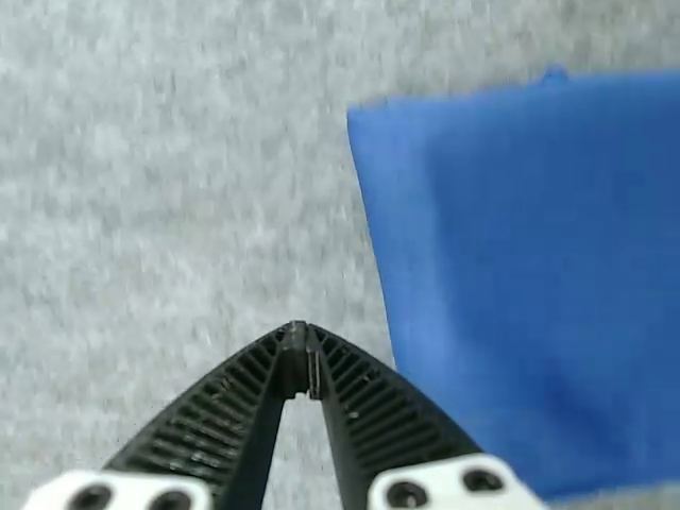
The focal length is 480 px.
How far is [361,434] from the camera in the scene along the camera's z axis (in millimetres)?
87

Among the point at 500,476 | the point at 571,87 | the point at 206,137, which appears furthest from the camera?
the point at 206,137

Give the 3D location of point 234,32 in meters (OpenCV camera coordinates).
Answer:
(-0.032, -0.076, 0.169)

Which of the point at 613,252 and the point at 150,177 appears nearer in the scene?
the point at 613,252

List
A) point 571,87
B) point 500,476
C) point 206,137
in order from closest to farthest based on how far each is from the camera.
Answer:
point 500,476 < point 571,87 < point 206,137

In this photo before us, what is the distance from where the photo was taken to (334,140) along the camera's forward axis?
0.570 feet

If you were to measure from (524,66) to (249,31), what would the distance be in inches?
3.74

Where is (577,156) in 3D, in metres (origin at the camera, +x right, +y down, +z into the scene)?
(0.075, -0.028, 0.146)

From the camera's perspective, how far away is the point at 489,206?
148mm

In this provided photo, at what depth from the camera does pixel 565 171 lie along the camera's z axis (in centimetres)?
14.6

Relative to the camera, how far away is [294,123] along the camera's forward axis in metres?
0.173

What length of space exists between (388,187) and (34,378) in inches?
6.41

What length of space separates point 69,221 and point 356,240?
0.357ft

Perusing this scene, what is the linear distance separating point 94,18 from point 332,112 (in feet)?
0.293

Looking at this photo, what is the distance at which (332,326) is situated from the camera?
187mm

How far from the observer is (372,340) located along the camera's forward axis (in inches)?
7.35

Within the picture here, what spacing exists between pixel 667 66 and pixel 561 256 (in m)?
0.078

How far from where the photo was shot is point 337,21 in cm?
16.6

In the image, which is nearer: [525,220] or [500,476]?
[500,476]

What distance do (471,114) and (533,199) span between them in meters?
0.032

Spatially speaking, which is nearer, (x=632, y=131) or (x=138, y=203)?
(x=632, y=131)

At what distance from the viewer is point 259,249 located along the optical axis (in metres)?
0.182

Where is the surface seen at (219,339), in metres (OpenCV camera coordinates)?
(-0.042, 0.035, 0.190)
